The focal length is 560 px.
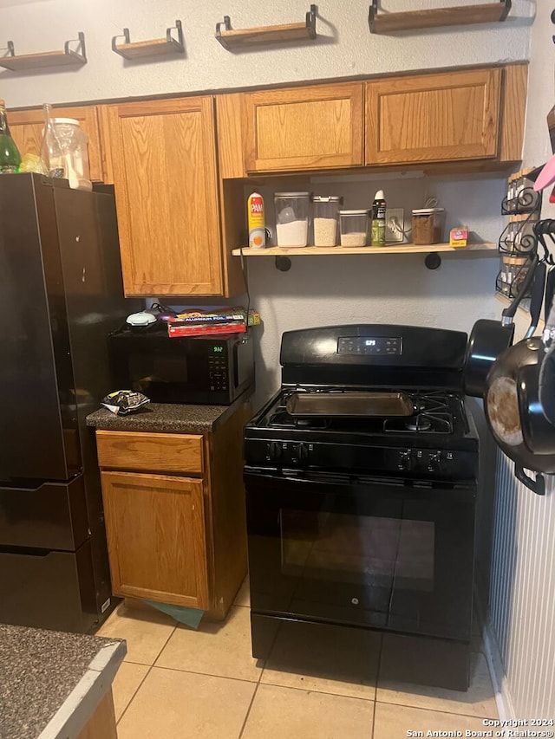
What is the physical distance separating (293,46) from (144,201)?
755 mm

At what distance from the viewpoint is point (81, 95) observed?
210 centimetres

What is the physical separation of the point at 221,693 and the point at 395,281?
1633mm

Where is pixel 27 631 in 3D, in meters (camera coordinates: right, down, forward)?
(-0.39, 0.41, 0.87)

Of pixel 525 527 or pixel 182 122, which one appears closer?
pixel 525 527

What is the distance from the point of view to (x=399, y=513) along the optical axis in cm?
170

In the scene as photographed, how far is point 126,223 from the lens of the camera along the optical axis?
2125 millimetres

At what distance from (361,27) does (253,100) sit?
42 centimetres

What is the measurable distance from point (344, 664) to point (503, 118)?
1866 millimetres

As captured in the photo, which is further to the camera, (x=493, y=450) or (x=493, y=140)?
(x=493, y=450)

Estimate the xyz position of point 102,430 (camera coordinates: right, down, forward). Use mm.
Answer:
(-641, 223, 2037)

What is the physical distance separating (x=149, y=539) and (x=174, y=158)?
4.64 ft

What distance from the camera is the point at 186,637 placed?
212cm

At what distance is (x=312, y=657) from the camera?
6.22 ft

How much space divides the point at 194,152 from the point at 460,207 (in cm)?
101

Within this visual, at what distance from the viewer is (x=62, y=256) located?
6.19 feet

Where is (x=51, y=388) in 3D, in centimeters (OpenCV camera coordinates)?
(-77, 6, 189)

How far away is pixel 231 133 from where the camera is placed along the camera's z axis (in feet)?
6.53

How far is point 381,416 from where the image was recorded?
1742mm

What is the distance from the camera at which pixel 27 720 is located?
0.68 meters
